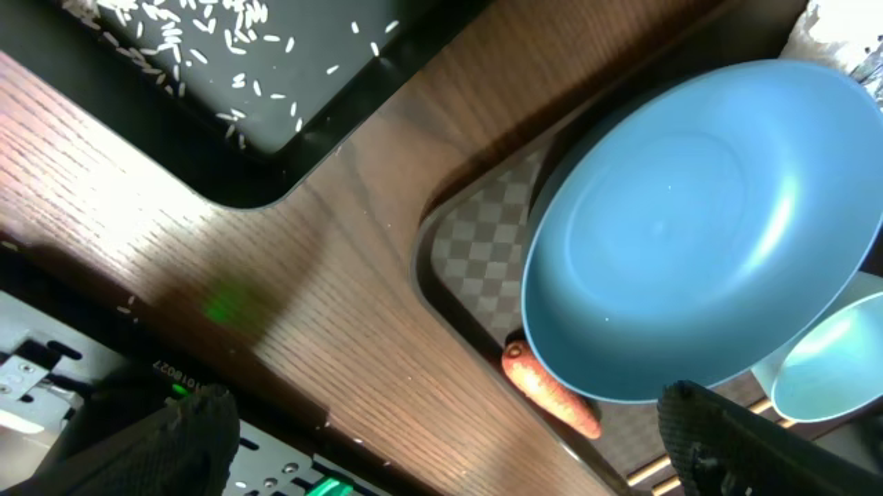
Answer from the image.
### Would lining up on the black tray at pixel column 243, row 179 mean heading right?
nope

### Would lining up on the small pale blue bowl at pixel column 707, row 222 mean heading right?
yep

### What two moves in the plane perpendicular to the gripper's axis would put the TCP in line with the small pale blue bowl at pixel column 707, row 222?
Aligning the claw with the small pale blue bowl at pixel column 707, row 222 in the gripper's own frame takes 6.3 inches right and 1.3 inches down.

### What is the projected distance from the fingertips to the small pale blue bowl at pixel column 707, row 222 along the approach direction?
The small pale blue bowl at pixel column 707, row 222 lies ahead of the gripper tips, along the gripper axis, by 7.1 inches.

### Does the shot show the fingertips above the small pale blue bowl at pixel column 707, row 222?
Nope.

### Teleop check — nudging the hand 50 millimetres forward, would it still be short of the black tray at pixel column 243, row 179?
yep

